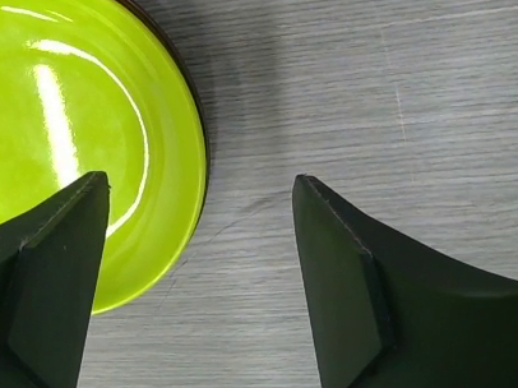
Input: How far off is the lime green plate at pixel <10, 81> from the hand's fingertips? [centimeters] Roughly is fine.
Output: Approximately 11 centimeters.
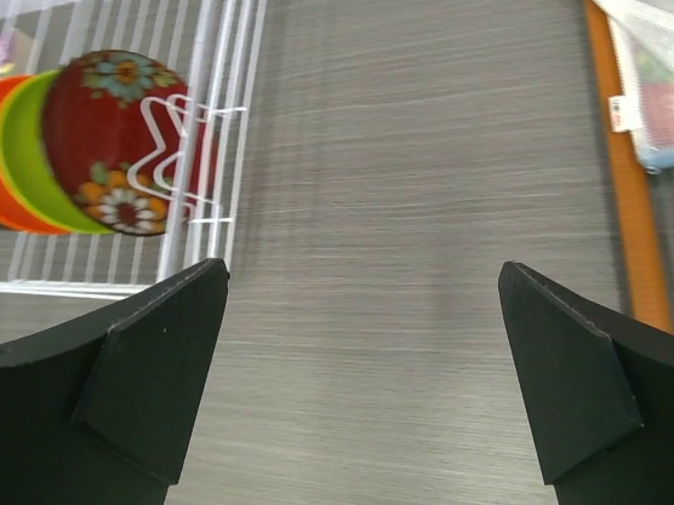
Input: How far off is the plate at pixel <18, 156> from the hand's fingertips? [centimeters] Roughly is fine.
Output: Approximately 37 centimeters.
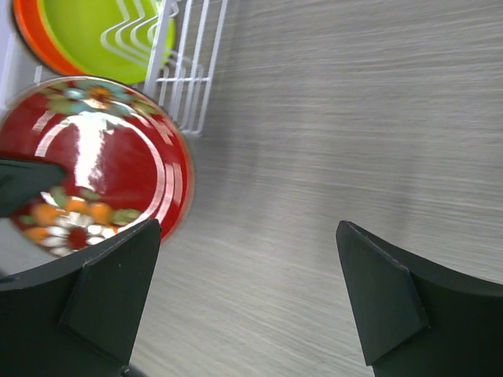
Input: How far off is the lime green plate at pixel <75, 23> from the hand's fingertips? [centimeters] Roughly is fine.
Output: Approximately 34 centimeters.
